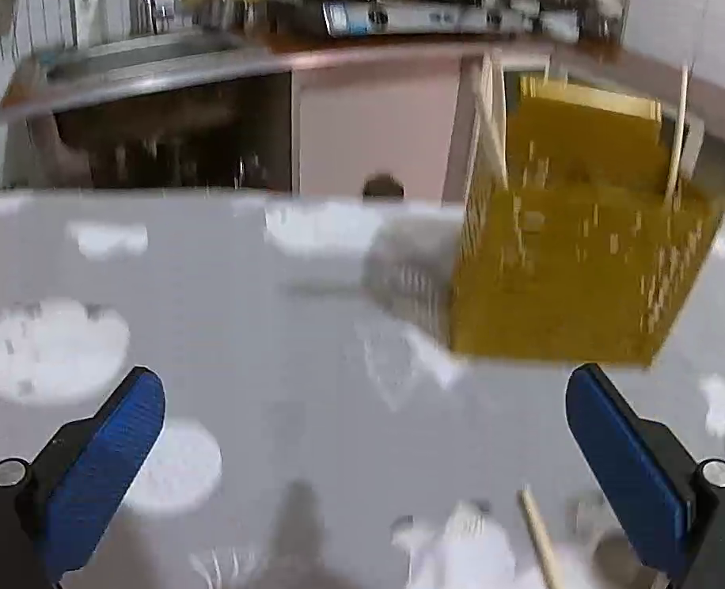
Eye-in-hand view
the point at [417, 131] depth from viewpoint	130.5cm
the point at [172, 487] depth from viewpoint	22.8cm
the point at [712, 355] depth from viewpoint	31.6cm
